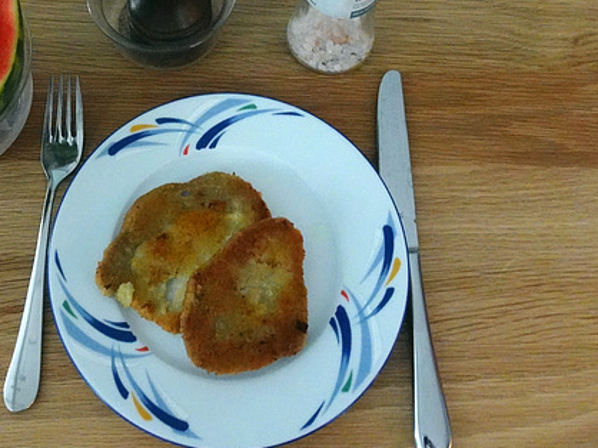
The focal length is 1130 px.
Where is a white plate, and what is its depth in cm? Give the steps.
Position in the image: (329, 272)
Opposite edges: (152, 432), (315, 118)
Span in pixels = √((315 - 152)² + (432 - 118)²) = 354 px
Actual span ≈ 19.6 cm
Depth = focal length · actual span / span in pixels = 1130 · 19.6 / 354 = 62.6 cm
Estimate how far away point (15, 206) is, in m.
0.672
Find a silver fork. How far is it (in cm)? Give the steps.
Position in the image: (56, 172)
Opposite edges: (16, 410), (70, 78)
Span in pixels = √((70 - 16)² + (410 - 78)²) = 336 px
Actual span ≈ 19.8 cm
Depth = focal length · actual span / span in pixels = 1130 · 19.8 / 336 = 66.6 cm
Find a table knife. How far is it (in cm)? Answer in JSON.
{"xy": [405, 205], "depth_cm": 65.1}
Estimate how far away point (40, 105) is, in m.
0.695
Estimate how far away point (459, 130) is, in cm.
67.8
